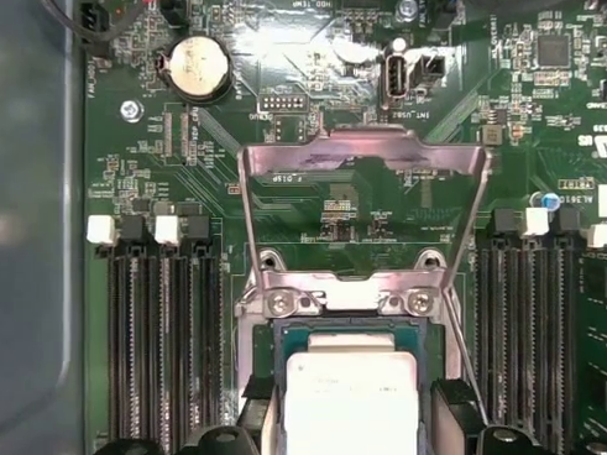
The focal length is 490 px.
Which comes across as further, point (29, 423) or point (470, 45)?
point (470, 45)

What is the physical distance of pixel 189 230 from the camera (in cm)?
15.5

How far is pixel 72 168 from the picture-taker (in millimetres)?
168

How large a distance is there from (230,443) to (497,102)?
13.8cm

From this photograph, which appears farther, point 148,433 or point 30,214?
point 148,433

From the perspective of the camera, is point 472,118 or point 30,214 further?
point 472,118

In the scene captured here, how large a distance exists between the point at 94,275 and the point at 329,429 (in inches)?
3.73

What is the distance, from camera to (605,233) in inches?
5.81

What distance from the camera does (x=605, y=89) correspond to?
0.165 m

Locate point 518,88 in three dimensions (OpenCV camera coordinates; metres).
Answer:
(0.076, -0.049, 0.167)

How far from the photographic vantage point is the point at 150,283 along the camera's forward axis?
0.170m

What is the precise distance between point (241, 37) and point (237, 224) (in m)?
0.065

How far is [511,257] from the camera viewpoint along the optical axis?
16.5 cm

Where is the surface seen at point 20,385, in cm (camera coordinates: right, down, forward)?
(-8.0, 4.4, 14.3)

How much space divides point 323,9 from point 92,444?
17.1cm

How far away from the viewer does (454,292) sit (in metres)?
0.169

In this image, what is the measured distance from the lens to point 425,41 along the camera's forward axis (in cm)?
16.8

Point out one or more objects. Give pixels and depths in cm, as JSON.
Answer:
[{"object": "cpu", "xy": [349, 418], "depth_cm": 16.1}]
